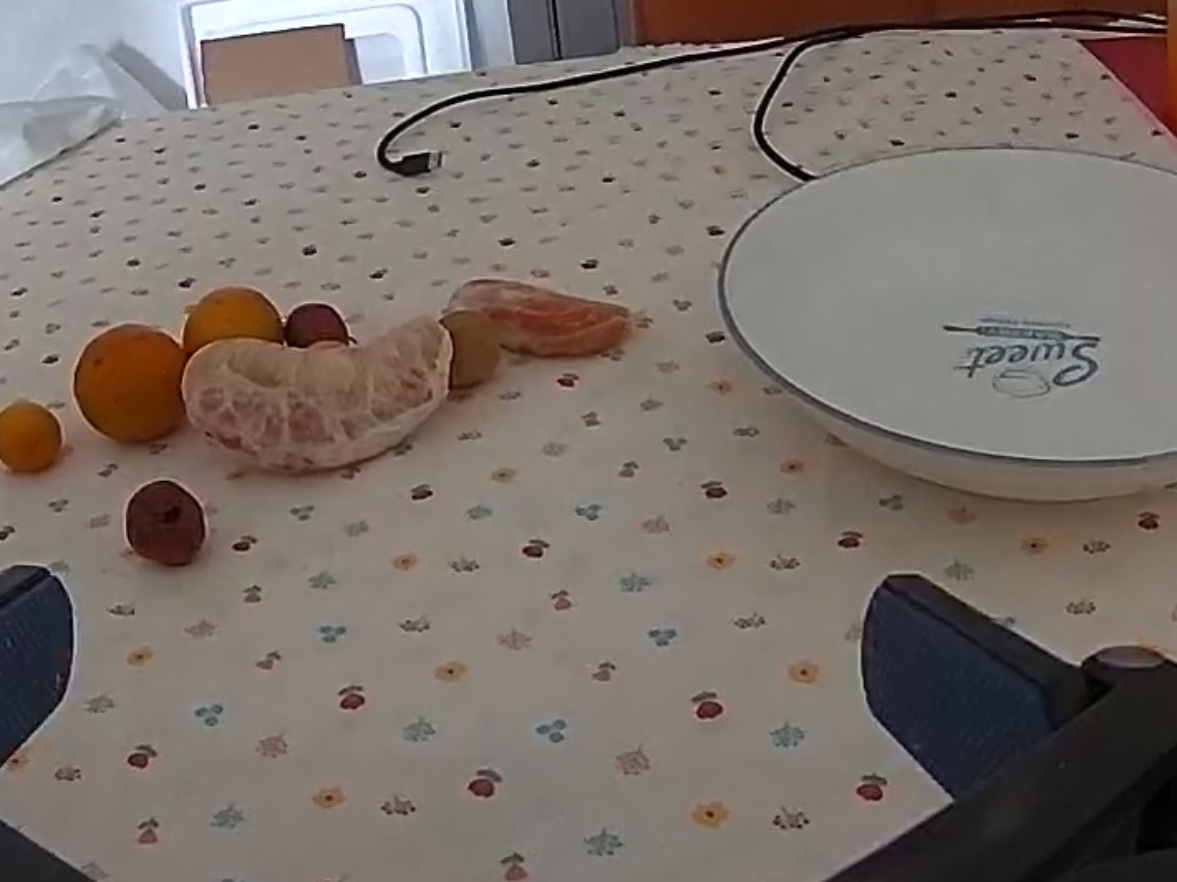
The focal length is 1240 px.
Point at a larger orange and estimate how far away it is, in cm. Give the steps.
Pixel: (126, 375)
Edges: (129, 325), (129, 441)
Apparent span = 441 - 325 = 116 px
Real span ≈ 4.0 cm
Depth = focal length × real span / apparent span = 1240 × 4.0 / 116 = 42.8 cm
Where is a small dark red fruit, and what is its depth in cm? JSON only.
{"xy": [163, 524], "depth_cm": 35.7}
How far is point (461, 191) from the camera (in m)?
0.587
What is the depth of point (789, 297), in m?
0.404
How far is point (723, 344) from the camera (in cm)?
43.1
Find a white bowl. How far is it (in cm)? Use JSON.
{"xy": [1010, 322], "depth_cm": 40.2}
